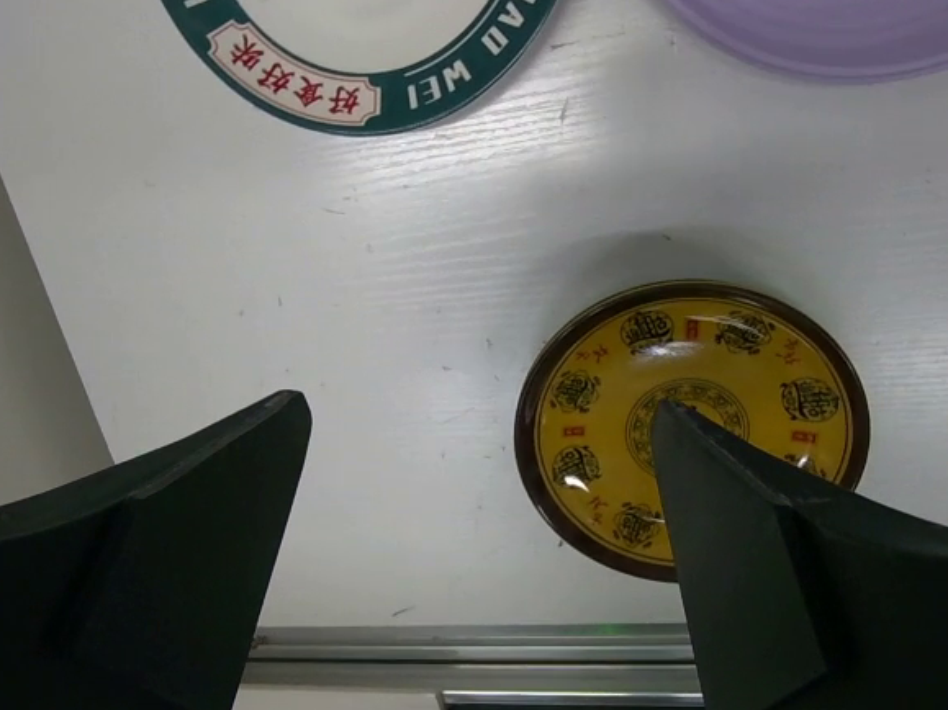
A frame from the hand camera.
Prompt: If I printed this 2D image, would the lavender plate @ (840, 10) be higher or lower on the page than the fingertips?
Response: The lavender plate @ (840, 10) is higher in the 2D image.

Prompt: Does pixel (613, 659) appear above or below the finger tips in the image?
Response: In the image, pixel (613, 659) is below the finger tips.

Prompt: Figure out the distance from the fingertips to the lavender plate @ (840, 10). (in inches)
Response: It's 8.0 inches.

